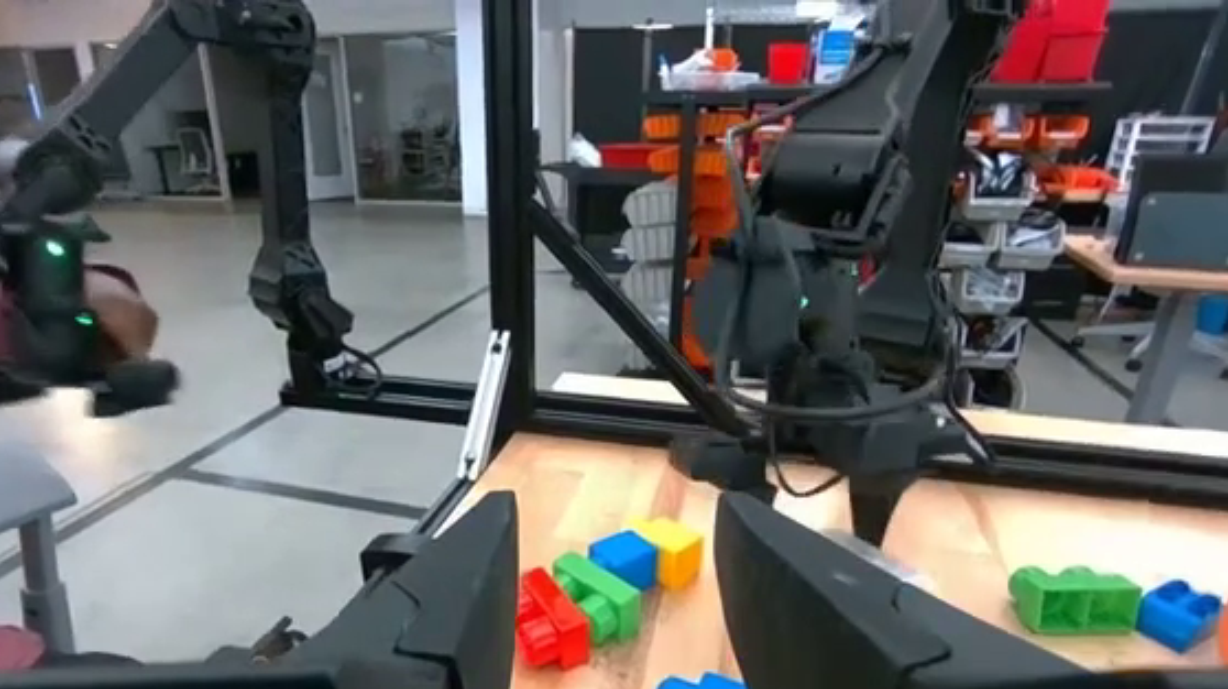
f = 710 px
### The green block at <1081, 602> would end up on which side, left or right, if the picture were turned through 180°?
left

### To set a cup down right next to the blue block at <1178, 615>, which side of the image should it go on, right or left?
right

